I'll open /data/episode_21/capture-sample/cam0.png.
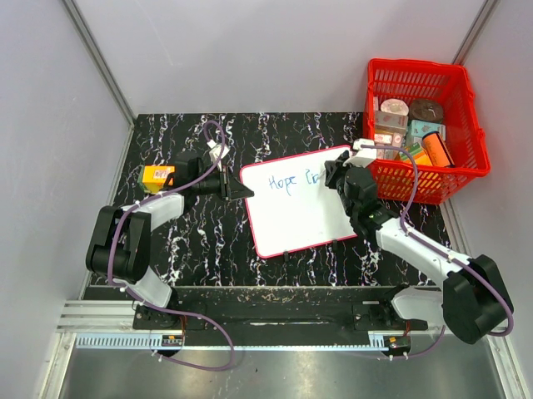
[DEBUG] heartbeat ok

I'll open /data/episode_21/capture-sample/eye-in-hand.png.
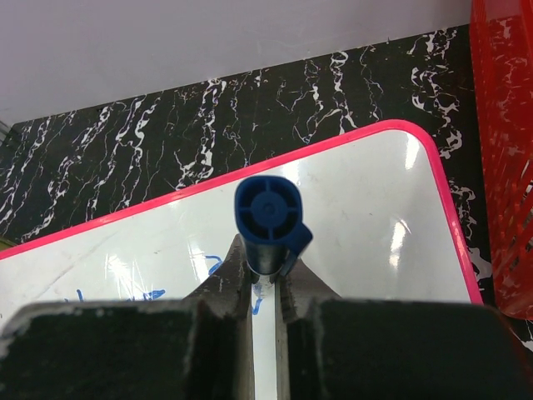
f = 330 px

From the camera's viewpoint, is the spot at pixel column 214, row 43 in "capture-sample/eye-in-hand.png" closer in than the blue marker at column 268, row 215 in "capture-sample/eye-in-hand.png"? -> no
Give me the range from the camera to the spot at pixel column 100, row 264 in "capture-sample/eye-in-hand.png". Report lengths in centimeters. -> 23.6 centimeters
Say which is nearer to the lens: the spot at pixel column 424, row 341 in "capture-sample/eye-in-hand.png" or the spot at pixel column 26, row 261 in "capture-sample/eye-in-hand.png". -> the spot at pixel column 424, row 341 in "capture-sample/eye-in-hand.png"
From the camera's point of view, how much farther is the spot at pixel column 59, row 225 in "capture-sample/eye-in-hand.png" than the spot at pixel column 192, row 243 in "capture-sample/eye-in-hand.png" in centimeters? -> 29.3 centimeters
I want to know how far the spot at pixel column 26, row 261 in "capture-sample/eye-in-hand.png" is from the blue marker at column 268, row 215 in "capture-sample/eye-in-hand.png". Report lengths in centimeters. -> 26.1 centimeters
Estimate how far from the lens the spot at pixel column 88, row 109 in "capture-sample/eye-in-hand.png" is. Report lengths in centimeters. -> 66.0 centimeters
